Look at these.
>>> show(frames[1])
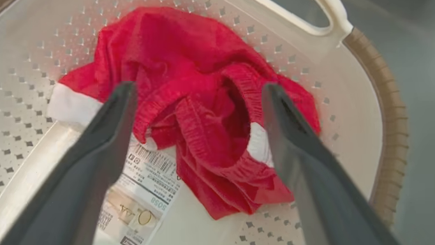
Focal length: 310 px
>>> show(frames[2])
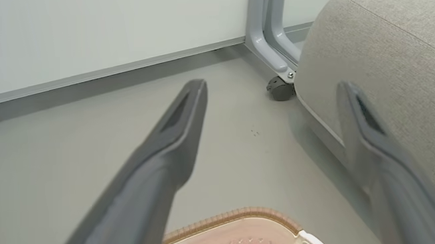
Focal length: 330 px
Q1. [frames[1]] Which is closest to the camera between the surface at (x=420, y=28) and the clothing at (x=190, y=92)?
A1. For the surface at (x=420, y=28) versus the clothing at (x=190, y=92), closer to the camera is the clothing at (x=190, y=92).

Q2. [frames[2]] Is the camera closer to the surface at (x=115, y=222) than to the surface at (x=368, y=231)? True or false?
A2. true

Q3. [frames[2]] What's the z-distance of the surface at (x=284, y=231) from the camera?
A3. The distance from the camera to the surface at (x=284, y=231) is 0.400 m.

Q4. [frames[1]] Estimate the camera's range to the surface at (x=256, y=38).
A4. The surface at (x=256, y=38) appears at a camera distance of 0.235 m.

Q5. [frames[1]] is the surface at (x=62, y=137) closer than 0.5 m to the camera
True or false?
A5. true

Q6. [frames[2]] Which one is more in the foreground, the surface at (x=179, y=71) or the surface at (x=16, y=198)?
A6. Of the surface at (x=179, y=71) and the surface at (x=16, y=198), the camera is closer to the surface at (x=16, y=198).

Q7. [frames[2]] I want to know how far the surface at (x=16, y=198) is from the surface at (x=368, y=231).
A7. A straight line from the surface at (x=16, y=198) to the surface at (x=368, y=231) would be 0.579 m long.

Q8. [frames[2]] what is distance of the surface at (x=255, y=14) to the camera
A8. In camera coordinates, the surface at (x=255, y=14) has a depth of 0.773 m.

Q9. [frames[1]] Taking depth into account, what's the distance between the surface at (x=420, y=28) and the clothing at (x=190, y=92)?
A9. The Euclidean distance from the surface at (x=420, y=28) to the clothing at (x=190, y=92) measures 0.329 m.

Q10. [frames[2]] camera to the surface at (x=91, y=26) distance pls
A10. The z-distance from the camera to the surface at (x=91, y=26) is 0.632 m.

